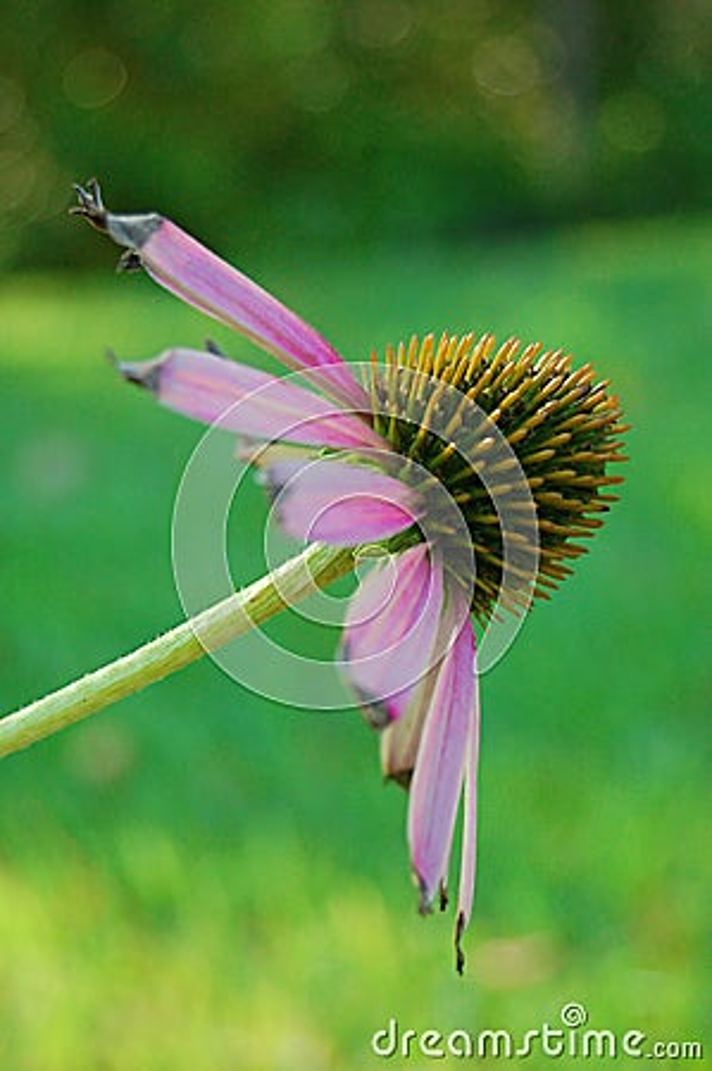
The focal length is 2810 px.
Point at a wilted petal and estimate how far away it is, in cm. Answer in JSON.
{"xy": [441, 755], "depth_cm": 29.1}
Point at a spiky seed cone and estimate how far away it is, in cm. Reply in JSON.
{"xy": [534, 431], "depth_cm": 35.2}
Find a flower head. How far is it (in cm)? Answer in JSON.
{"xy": [398, 491], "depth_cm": 29.5}
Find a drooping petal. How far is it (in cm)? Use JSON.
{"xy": [467, 829], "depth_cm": 30.9}
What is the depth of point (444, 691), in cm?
29.3
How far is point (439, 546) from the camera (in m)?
0.299
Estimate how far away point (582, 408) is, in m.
0.353
